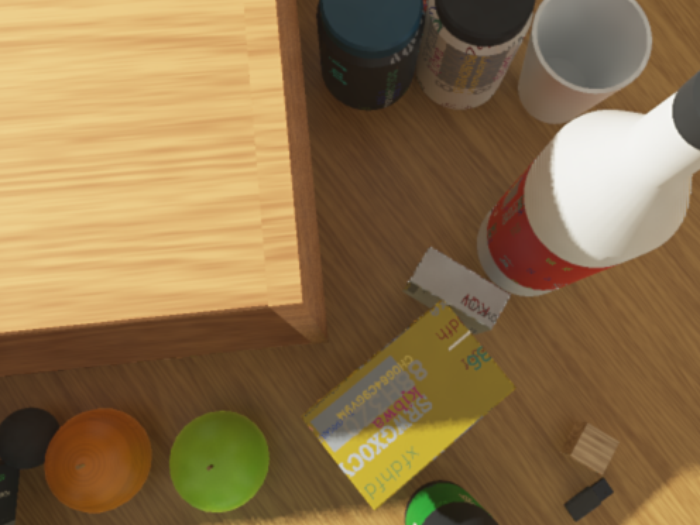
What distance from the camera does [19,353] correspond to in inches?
20.55

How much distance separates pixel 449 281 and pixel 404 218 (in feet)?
0.291

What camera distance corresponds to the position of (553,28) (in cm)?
52.2

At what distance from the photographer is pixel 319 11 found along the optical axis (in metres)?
0.478

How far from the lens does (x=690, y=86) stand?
250 millimetres

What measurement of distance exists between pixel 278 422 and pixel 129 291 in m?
0.310

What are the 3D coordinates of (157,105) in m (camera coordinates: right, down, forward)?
(-0.063, -0.051, 0.243)

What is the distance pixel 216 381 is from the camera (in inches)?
20.85

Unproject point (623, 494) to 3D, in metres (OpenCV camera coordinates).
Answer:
(0.194, 0.165, 0.518)

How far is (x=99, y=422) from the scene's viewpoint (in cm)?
47.6

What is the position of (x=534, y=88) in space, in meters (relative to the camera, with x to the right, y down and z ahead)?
(0.130, -0.123, 0.511)

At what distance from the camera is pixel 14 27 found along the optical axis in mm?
246

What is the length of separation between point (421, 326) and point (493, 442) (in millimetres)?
194

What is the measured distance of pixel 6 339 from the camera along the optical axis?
523mm

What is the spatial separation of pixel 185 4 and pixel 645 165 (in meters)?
0.188

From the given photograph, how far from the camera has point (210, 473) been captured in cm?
46.3
